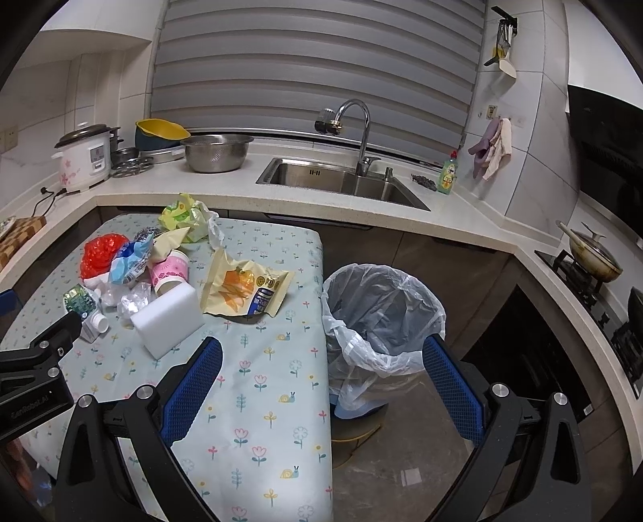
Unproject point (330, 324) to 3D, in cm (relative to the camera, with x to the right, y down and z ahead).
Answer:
(1.1, 8.4, 37.7)

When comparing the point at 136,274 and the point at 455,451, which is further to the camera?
the point at 455,451

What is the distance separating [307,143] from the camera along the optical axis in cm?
107.4

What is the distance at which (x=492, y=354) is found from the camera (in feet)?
2.694

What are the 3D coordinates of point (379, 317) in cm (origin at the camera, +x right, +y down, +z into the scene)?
(13.9, 11.6, 59.8)

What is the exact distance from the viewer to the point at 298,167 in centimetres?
103.2

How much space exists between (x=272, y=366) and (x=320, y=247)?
1.119 feet

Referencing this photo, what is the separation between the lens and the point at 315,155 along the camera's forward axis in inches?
42.19

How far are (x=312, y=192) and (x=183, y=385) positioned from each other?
680 millimetres

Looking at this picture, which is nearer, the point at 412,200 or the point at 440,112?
the point at 412,200

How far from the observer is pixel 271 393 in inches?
10.91

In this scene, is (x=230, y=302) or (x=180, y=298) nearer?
(x=180, y=298)

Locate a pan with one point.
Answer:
[594, 261]

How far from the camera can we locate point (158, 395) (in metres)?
0.063

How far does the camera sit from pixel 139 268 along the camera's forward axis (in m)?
0.321

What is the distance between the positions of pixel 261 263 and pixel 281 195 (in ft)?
0.797

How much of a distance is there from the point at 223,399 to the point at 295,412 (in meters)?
0.089

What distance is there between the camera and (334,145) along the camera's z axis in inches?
43.21
